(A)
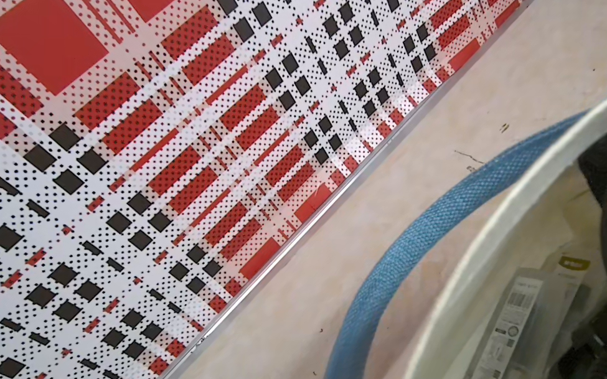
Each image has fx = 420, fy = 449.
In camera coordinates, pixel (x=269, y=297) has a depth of 57.9 centimetres.
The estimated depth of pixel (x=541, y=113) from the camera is 51.9 centimetres.
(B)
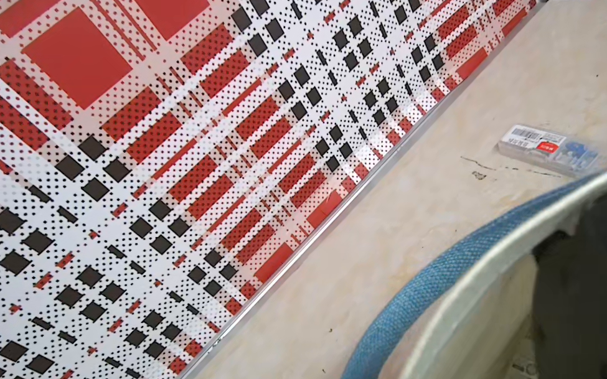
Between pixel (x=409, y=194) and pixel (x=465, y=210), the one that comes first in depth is pixel (x=465, y=210).
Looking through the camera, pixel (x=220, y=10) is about 55.5 centimetres away.
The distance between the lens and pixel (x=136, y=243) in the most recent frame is 58.1 centimetres.
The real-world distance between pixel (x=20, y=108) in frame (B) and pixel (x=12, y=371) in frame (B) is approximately 29.6 centimetres.
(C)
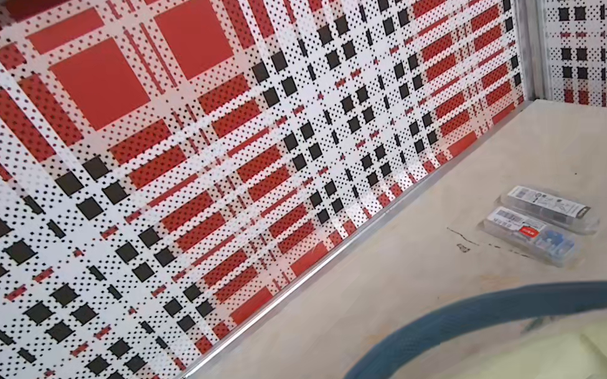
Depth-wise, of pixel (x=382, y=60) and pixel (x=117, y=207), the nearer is pixel (x=117, y=207).
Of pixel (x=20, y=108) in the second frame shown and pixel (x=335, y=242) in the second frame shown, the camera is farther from pixel (x=335, y=242) in the second frame shown.
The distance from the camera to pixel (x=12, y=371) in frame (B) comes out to 54.9 centimetres.
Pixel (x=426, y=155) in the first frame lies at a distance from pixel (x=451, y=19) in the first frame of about 26.8 centimetres.
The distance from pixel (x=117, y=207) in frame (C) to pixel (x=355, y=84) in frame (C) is 37.6 centimetres.
